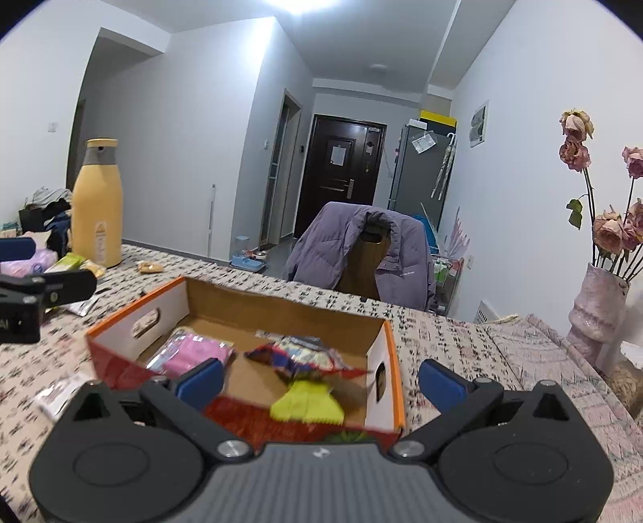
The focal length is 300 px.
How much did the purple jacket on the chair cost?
I can't tell the jacket's price from the photo.

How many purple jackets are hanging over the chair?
There is one purple jacket over the chair.

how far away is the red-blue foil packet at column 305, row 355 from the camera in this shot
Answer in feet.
1.1 feet

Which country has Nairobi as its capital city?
Nairobi is the capital of Kenya.

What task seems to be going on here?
It looks like a gripper is putting small packets into a cardboard box on the table, or taking them out.

